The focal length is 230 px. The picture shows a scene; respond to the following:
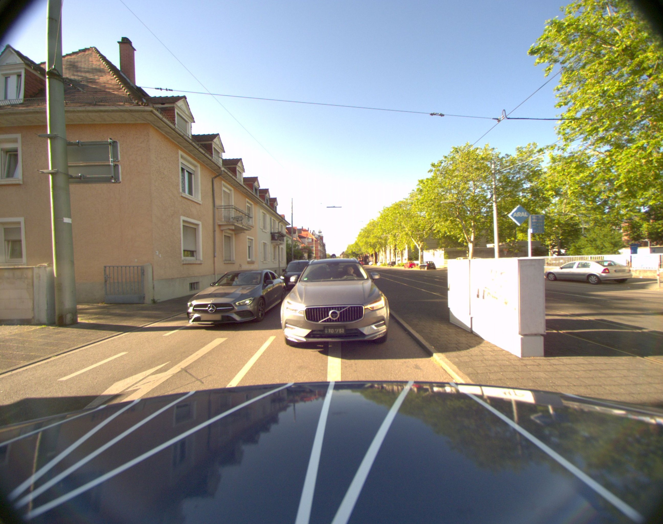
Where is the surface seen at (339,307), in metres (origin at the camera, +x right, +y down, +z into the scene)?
(0.11, 0.69, 3.73)

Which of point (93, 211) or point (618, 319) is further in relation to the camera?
point (93, 211)

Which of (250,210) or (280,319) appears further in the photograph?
(250,210)

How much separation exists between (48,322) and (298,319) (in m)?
7.05

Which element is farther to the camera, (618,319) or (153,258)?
(153,258)

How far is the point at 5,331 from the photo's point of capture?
5780 mm

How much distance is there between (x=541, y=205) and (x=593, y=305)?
907 inches

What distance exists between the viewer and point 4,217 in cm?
921

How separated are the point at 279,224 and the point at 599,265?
28.9 metres

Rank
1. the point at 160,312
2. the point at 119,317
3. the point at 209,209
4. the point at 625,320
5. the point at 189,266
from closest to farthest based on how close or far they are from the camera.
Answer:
the point at 625,320, the point at 119,317, the point at 160,312, the point at 189,266, the point at 209,209

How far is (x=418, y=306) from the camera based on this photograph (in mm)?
7823

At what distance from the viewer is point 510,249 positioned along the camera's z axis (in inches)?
1645

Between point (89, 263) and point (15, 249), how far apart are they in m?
3.66

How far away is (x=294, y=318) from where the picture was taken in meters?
3.80

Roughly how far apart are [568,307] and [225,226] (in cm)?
1640

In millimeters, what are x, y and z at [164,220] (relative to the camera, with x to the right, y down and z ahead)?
(-7227, -1873, 9987)

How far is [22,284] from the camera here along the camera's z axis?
18.9 ft

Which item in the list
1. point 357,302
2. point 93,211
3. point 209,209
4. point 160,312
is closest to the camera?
point 357,302

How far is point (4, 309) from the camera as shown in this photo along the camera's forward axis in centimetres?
581

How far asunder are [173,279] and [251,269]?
9.74 meters

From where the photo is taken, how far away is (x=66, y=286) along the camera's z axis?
588cm

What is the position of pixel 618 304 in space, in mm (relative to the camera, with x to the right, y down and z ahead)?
(8995, 1265, 7335)

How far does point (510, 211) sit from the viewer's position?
2781 cm
